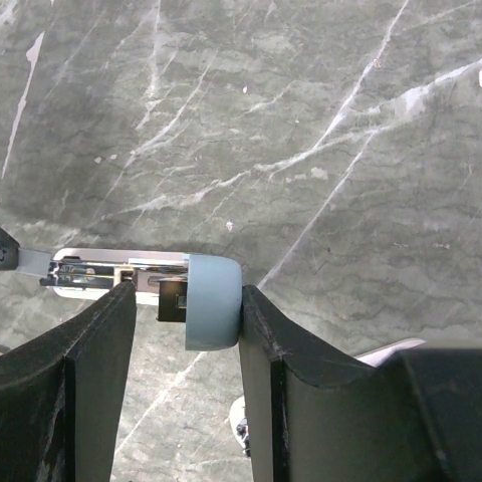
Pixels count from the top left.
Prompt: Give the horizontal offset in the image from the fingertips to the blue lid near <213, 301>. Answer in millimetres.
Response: 9 mm right

